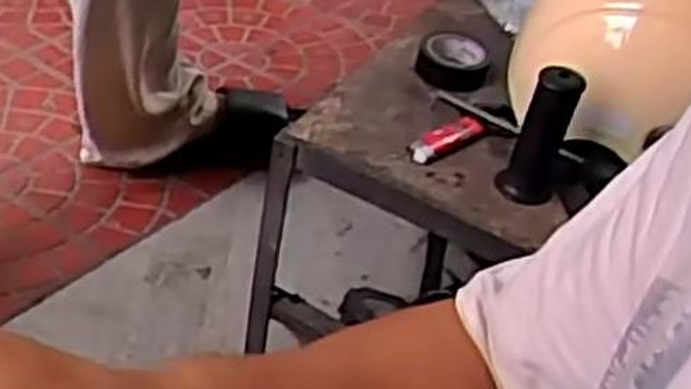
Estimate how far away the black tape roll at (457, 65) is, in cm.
92.9
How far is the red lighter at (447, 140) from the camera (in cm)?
85.4
